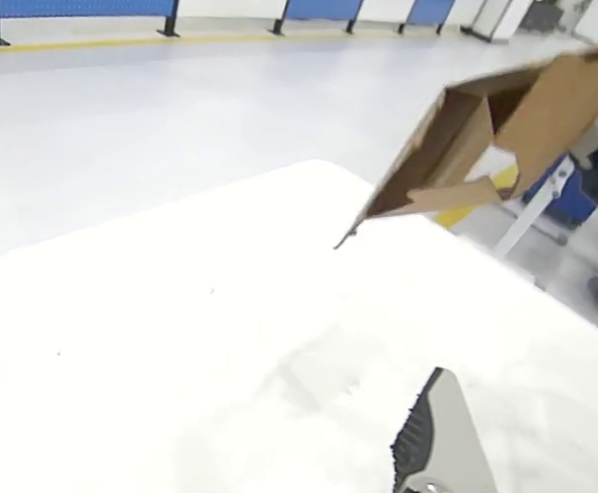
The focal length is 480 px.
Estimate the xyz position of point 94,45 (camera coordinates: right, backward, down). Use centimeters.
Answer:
(-131.4, -314.6, -131.8)

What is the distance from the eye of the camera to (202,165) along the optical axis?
2.308m

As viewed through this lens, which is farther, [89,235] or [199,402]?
[89,235]

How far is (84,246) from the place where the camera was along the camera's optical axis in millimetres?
470

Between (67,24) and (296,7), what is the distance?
2176mm

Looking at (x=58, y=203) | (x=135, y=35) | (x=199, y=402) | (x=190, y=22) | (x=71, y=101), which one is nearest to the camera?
(x=199, y=402)

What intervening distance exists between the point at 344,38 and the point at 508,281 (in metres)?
5.250

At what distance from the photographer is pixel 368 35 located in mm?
5992

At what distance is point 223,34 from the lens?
4297mm

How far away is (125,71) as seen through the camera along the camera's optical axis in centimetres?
296.3

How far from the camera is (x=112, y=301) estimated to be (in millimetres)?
421

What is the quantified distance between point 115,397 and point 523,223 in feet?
7.675

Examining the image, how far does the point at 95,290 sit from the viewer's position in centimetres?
42.4

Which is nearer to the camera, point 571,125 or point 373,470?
point 571,125

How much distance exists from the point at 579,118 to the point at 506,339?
1.169 ft

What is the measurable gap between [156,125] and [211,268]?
216.0cm

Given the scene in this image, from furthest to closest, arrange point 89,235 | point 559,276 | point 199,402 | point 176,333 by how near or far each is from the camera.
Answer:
point 559,276
point 89,235
point 176,333
point 199,402

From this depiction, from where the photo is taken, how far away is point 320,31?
18.029 ft

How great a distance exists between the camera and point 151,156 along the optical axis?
87.23 inches

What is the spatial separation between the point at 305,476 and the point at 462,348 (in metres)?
0.283

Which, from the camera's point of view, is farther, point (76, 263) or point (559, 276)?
point (559, 276)

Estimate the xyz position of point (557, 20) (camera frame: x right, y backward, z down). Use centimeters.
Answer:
(291.0, -667.1, -255.5)

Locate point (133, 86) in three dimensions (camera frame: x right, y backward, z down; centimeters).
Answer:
(-94.2, -281.0, -93.1)
